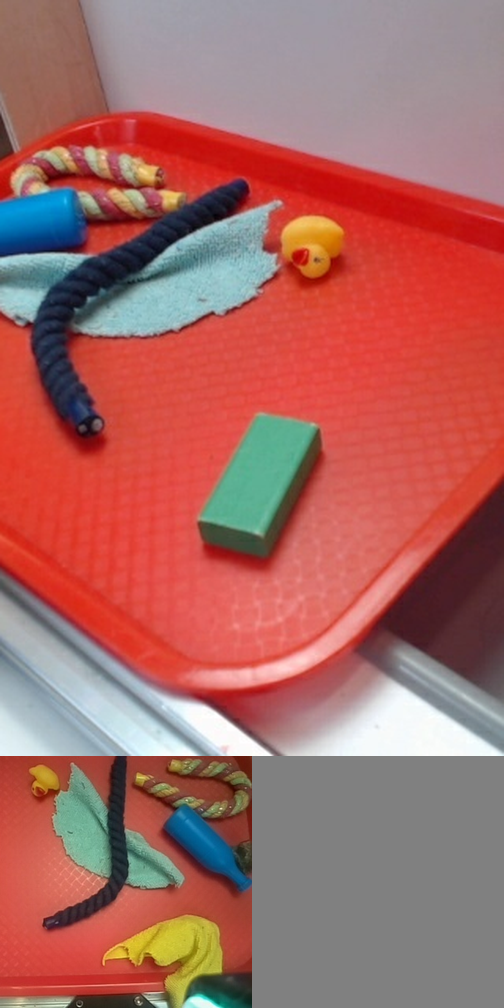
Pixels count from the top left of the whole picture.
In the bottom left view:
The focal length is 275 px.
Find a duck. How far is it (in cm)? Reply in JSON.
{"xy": [44, 779], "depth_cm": 31.2}
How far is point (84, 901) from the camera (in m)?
0.311
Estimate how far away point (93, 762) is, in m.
0.329
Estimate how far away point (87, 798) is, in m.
0.318
